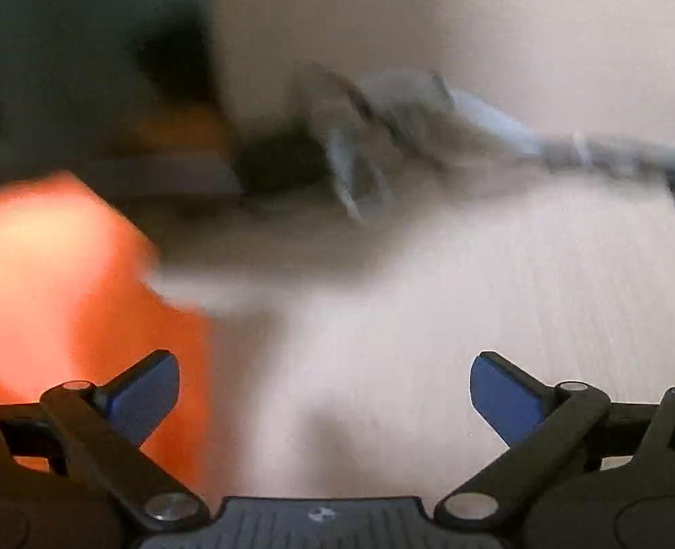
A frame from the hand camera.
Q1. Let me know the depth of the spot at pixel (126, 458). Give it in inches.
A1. 2.9 in

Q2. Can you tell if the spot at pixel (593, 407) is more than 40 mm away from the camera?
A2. yes

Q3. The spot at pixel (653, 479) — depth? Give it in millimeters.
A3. 62 mm

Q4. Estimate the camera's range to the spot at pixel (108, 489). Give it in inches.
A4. 2.7 in

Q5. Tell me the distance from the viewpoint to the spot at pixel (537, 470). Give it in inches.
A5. 2.8 in

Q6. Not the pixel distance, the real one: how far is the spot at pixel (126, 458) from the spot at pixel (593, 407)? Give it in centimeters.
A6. 8.1 cm

